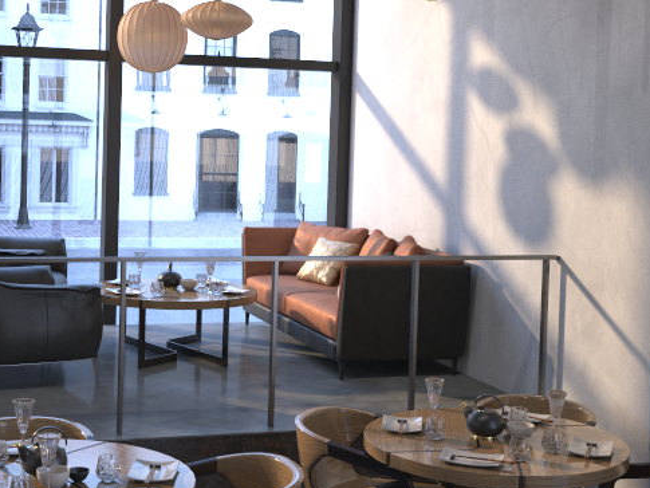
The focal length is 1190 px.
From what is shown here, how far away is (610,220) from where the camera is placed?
19.7 ft

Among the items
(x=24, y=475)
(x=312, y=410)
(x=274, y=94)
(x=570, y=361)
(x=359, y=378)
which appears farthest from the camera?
(x=274, y=94)

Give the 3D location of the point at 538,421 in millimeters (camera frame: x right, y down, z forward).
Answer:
(940, 781, 5363)

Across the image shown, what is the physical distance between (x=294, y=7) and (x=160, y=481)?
23422mm

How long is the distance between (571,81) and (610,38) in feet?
1.32

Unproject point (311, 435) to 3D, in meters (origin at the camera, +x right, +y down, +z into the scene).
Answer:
(-0.06, 0.81, 5.12)

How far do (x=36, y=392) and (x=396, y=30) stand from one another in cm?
369

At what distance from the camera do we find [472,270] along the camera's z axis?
741 centimetres

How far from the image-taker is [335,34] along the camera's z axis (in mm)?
9337

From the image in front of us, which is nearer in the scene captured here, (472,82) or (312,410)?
(312,410)

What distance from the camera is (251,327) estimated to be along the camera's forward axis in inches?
352

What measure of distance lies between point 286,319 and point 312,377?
0.90 m

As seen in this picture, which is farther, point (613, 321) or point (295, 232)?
point (295, 232)

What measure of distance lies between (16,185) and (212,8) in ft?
61.4

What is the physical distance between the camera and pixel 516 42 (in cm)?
686

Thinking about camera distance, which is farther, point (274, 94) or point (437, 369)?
point (274, 94)

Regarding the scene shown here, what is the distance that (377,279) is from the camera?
7.09 metres

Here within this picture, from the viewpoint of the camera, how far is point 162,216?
2631cm

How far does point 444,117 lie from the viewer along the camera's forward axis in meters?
7.76

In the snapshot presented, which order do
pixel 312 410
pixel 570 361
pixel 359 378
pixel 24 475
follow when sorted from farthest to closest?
1. pixel 359 378
2. pixel 570 361
3. pixel 312 410
4. pixel 24 475

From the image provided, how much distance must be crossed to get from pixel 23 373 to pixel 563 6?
3.74m

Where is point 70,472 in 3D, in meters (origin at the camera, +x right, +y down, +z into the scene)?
(-0.90, 0.80, 4.21)

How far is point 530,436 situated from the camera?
5.06m
